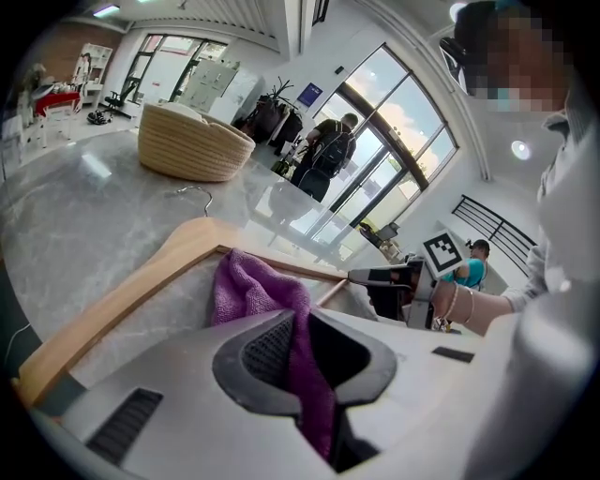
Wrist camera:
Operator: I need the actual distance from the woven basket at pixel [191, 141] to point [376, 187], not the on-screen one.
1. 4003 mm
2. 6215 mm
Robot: 1
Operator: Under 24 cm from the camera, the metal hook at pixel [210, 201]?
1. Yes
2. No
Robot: 1
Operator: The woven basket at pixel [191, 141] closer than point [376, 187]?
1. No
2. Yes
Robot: 2
